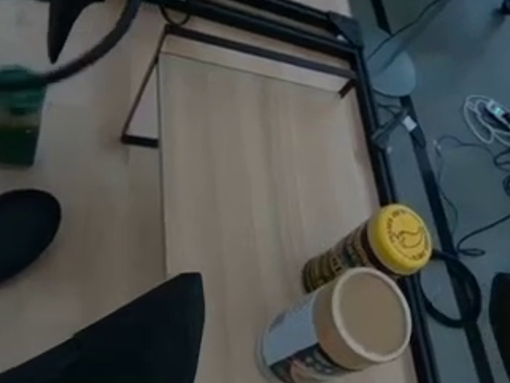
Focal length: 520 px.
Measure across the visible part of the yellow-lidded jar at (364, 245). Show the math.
Real size ≈ 8.3 cm
Edge pixels: (323, 252), (428, 235)
Apparent size = √((428 − 323)² + (252 − 235)²) = 106 px
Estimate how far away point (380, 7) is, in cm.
239.4
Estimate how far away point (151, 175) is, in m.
0.583
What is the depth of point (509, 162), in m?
2.337
